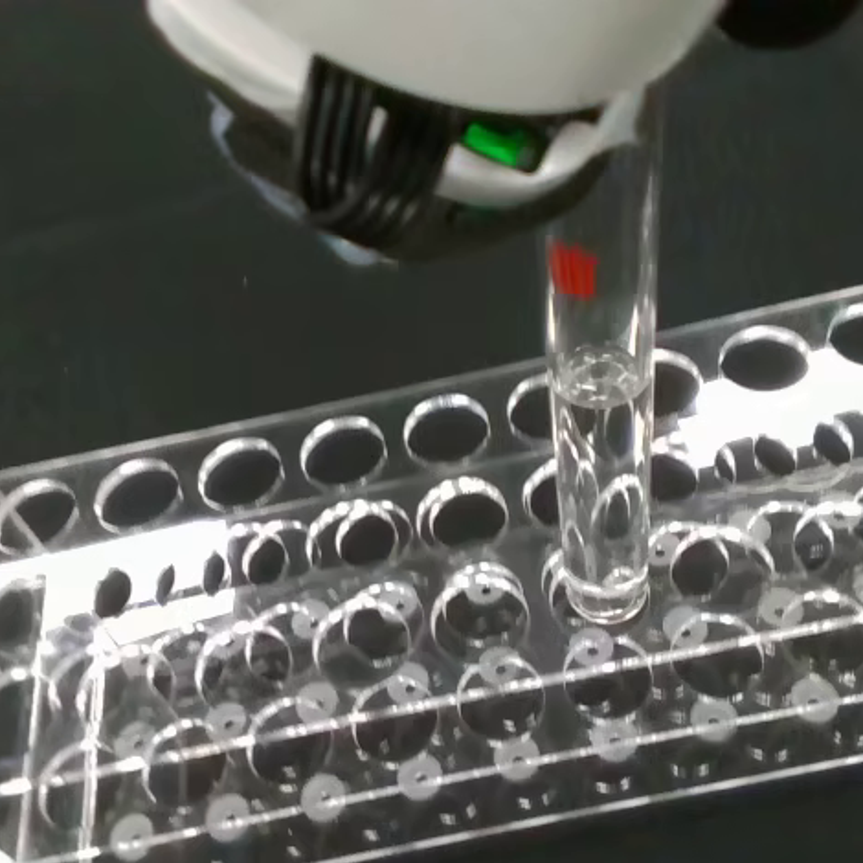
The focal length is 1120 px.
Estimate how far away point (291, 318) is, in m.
0.38
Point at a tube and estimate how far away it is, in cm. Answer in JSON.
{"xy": [601, 246], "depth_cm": 15.0}
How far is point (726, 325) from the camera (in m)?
0.26
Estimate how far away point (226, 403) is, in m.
0.36
